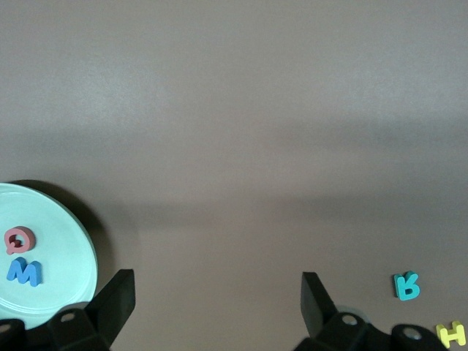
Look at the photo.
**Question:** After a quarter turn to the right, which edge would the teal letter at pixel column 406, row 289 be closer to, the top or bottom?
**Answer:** bottom

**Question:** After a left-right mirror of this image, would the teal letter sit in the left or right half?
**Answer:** left

